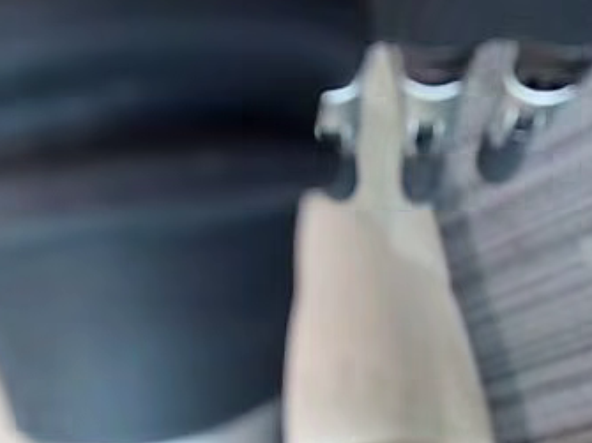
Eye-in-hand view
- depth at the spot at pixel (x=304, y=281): 379 mm
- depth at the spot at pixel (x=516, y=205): 648 mm
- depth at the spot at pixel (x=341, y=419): 323 mm
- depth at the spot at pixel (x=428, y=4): 74 mm
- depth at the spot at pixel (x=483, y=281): 633 mm
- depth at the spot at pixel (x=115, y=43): 49 mm
